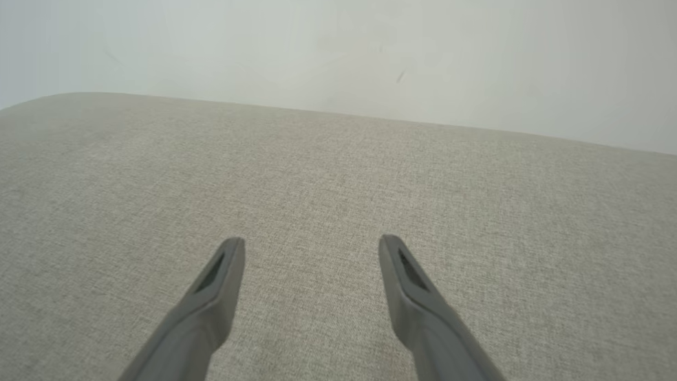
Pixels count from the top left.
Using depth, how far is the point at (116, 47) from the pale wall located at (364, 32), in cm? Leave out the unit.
48.2
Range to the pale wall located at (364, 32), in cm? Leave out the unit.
49.1
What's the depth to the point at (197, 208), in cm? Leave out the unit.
21.3
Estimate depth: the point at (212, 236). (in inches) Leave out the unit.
7.6
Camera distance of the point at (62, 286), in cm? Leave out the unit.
16.5
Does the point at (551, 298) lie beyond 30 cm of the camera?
No
